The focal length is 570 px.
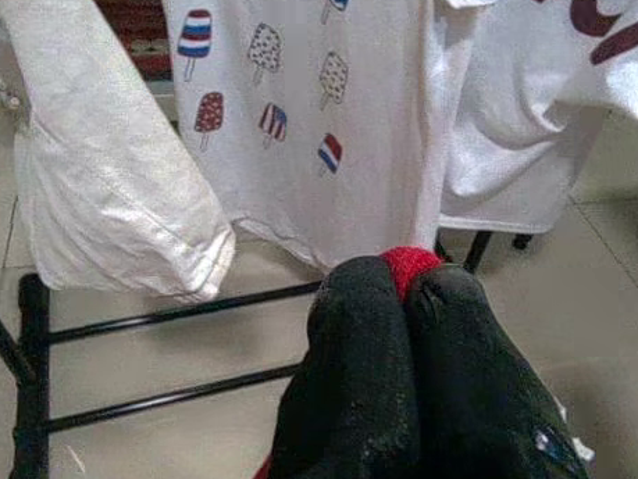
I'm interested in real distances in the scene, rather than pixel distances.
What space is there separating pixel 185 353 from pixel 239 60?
18.35 inches

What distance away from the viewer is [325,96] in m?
0.529

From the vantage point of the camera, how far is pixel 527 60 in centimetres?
52.4

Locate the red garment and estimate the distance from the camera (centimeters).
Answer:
[407,263], 9.3 centimeters

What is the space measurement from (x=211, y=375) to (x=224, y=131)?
37.1cm

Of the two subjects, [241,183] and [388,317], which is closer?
[388,317]

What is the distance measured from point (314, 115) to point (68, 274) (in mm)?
271

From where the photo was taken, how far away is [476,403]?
0.201ft

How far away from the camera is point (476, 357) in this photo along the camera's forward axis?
0.217 ft

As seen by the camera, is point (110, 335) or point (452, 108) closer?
point (452, 108)

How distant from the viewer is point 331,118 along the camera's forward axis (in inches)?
21.34

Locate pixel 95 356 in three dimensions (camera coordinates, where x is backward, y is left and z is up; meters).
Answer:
(-0.846, 0.325, -0.171)

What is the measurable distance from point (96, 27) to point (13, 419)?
26.49 inches

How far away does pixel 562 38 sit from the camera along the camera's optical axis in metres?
0.503

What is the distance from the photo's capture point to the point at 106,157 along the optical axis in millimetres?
309

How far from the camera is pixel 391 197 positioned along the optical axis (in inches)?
22.45

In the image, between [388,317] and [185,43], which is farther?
[185,43]

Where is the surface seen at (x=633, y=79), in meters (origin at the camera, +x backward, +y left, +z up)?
(-0.500, -0.287, 0.146)
